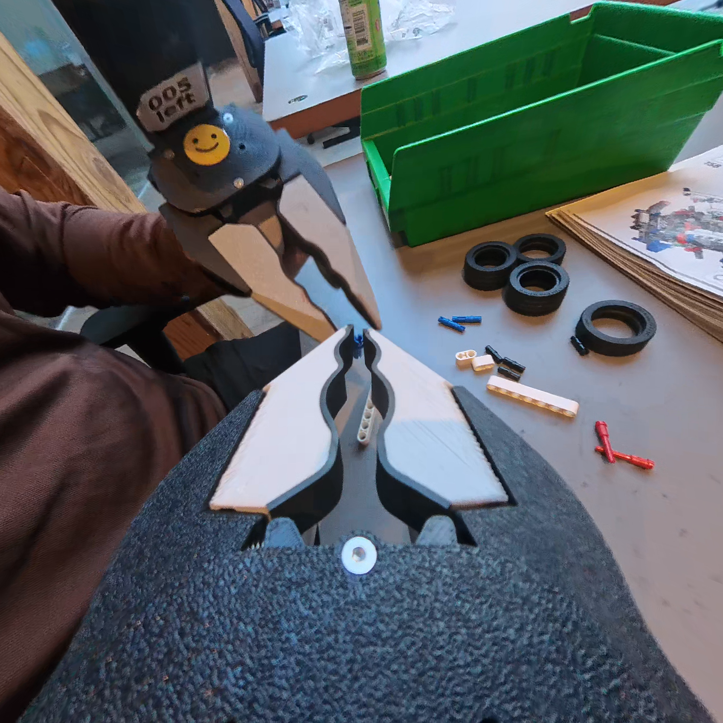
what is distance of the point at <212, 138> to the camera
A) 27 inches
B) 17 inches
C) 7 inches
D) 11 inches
C)
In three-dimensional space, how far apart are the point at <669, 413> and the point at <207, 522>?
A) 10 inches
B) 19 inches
A)
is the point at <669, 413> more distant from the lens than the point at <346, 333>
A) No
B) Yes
B)
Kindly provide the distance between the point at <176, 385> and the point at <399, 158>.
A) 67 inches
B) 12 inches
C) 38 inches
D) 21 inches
B)
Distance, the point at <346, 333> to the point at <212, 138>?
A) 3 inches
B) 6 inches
B)
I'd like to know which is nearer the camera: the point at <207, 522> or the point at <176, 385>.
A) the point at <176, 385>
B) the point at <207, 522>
B)
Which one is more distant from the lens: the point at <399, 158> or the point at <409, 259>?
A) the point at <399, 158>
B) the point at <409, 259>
B)
